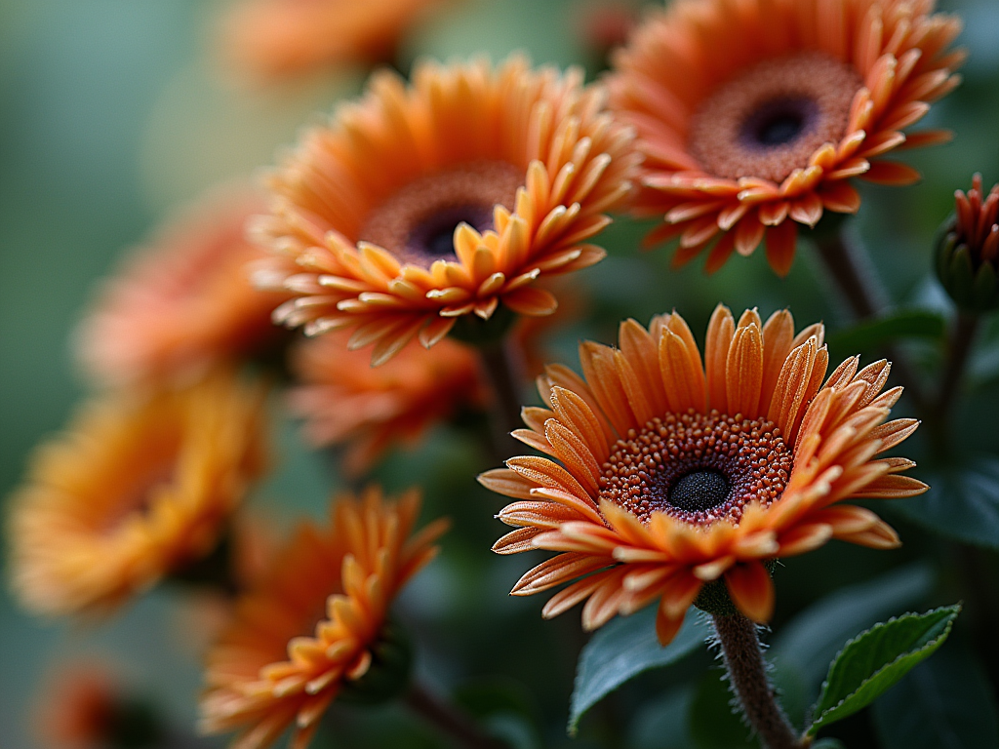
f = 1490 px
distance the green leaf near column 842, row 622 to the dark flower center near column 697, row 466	8.5 cm
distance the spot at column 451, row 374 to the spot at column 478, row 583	9.8 cm
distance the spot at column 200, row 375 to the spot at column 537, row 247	15.9 cm
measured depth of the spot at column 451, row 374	32.5 cm
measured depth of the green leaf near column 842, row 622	31.3 cm
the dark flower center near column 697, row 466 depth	24.8 cm
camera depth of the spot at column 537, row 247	26.0 cm
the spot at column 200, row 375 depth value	39.2 cm
